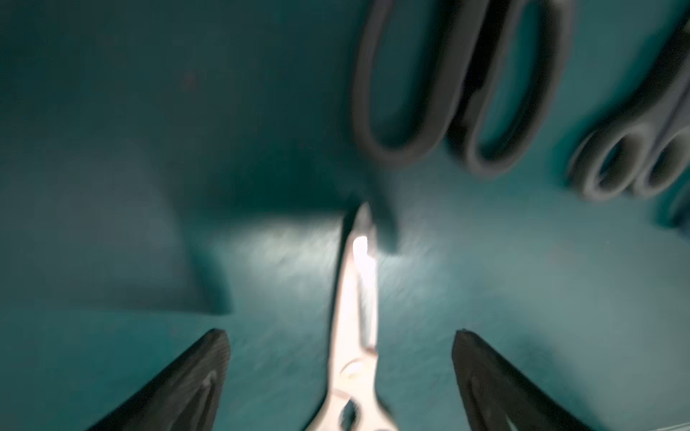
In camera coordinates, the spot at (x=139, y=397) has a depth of 0.064 m.
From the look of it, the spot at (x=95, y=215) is 0.076 m from the camera.
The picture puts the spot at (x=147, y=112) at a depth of 0.068 m.
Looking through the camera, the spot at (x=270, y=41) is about 0.067 m away.
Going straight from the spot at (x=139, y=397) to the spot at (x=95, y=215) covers 0.053 m.
